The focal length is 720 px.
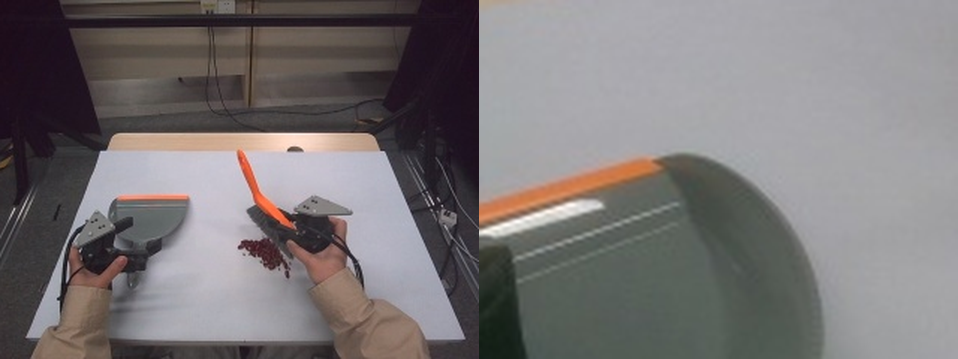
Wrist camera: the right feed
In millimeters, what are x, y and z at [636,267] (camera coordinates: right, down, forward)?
(-25, 28, 227)

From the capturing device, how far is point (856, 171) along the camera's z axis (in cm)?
28.0

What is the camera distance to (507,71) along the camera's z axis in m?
0.325

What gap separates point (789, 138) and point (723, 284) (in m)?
0.092

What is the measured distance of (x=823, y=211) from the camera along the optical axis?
0.258 m

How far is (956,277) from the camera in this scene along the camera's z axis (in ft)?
0.764

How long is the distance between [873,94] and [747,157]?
83 millimetres

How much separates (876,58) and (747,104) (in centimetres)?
8.5

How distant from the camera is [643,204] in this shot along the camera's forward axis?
0.249m

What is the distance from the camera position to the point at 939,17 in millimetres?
409

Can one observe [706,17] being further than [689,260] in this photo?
Yes

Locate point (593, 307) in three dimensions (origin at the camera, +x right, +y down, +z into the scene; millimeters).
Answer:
(-36, 38, 212)

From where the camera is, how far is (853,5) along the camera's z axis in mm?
417

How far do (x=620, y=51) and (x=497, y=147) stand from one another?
0.093m

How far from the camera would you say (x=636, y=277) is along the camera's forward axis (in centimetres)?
22.3

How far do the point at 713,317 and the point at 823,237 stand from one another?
5.4cm

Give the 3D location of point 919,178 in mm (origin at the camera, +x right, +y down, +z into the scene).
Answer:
(79, 0, 279)

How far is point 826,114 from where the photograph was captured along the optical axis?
1.029 ft

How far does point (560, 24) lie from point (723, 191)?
0.167m

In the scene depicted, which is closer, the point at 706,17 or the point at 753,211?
the point at 753,211
